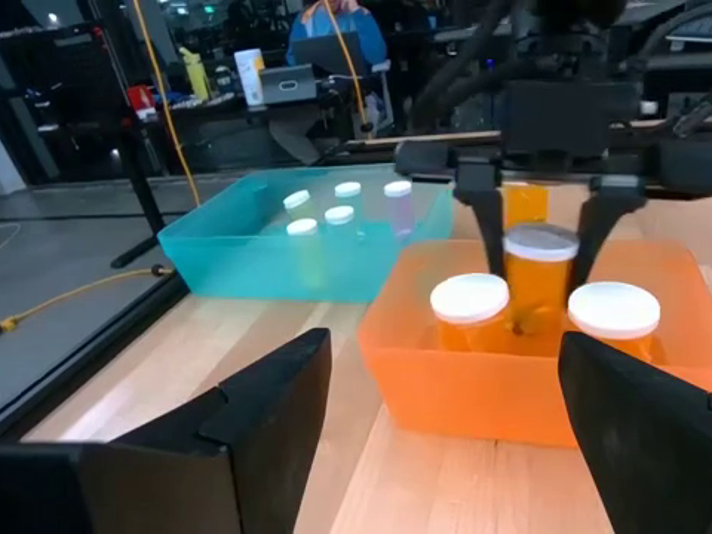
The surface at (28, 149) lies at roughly 3.957 metres from the camera.
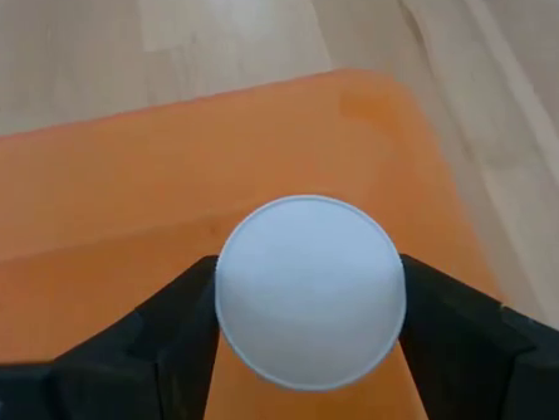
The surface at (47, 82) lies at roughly 0.201 metres from the camera.
